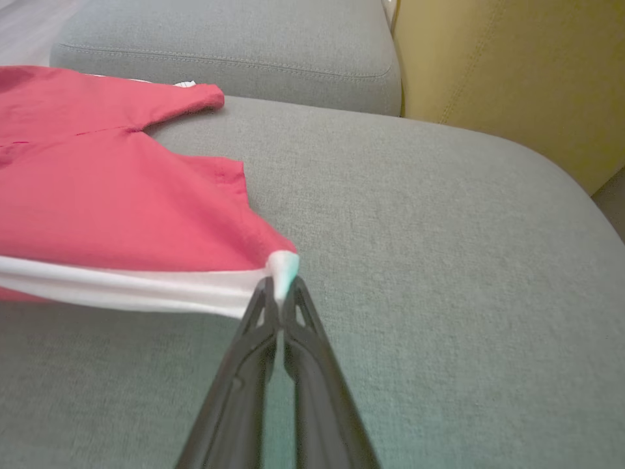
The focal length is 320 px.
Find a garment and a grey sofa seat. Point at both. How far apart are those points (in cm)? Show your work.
Garment: pixel (17, 173), depth ≈ 20.7 cm
Grey sofa seat: pixel (292, 51), depth ≈ 45.8 cm
Difference in the image plane ≈ 31.2 cm
Depth difference = 45.8 − 20.7 = 25.1 cm
Distance = √(difference in the image plane² + depth difference²) = √(31.2² + 25.1²) = 40.0 cm
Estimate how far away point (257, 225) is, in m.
0.17
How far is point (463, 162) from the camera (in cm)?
28.8
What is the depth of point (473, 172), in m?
0.28
